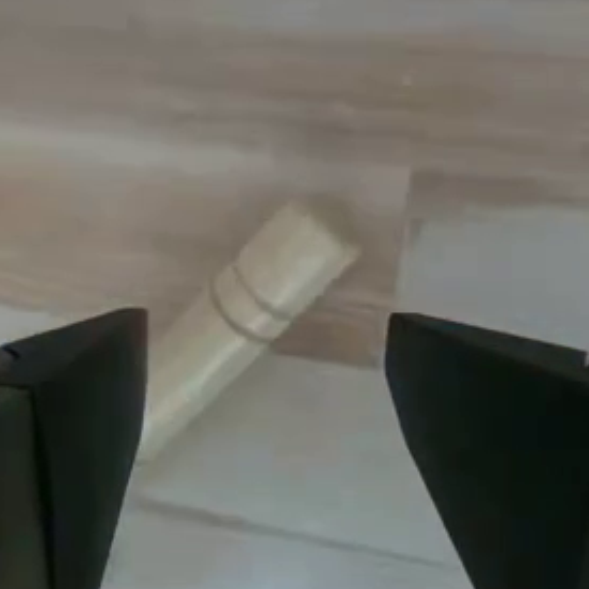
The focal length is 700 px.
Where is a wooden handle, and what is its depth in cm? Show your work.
Pixel: (296, 253)
Edge pixels: (195, 301), (252, 358)
Span in pixels = sqrt((252 - 195)^2 + (358 - 301)^2) = 81 px
Physical span ≈ 1.7 cm
Distance from the camera = focal length * physical span / span in pixels = 700 * 1.7 / 81 = 14.7 cm
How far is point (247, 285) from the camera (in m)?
0.141
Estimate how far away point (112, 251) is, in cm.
15.9
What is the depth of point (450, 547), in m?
0.151
